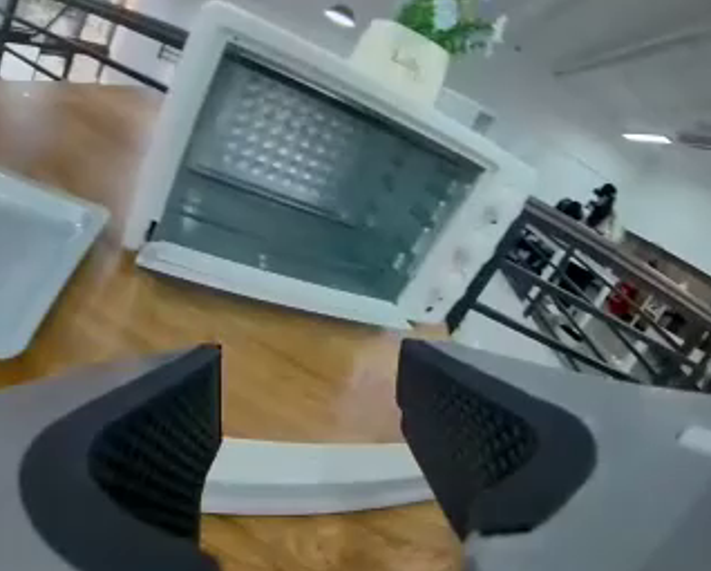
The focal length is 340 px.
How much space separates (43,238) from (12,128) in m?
0.280

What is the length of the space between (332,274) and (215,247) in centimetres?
15.8

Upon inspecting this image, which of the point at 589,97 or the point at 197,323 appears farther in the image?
the point at 589,97

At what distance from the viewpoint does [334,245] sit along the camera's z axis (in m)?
0.468

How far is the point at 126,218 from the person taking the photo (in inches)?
14.19

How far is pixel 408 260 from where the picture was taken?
1.521 ft

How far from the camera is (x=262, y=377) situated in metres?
0.315

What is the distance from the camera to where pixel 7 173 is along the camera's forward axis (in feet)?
0.898

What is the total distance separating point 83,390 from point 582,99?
6.347 m

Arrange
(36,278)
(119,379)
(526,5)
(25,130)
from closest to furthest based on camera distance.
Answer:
(119,379) < (36,278) < (25,130) < (526,5)

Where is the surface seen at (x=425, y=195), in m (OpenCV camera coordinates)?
(0.099, -0.119, 0.454)

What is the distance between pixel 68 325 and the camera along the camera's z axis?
9.03 inches

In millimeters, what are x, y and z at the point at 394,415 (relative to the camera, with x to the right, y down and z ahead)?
(41, 134, 362)

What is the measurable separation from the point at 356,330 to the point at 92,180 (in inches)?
16.29

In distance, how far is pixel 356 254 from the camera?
0.480 m

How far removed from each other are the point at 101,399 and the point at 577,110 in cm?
628.2

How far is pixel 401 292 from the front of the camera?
47.3 centimetres

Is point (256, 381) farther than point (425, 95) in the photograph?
No

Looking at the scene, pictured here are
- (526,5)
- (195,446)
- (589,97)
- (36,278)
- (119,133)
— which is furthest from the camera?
(589,97)

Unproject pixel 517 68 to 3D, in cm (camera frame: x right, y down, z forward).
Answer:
(275.9, -327.8, 445.3)

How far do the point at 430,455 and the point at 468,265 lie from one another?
0.363 meters

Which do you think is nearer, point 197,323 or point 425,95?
point 197,323

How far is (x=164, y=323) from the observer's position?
29.4 centimetres
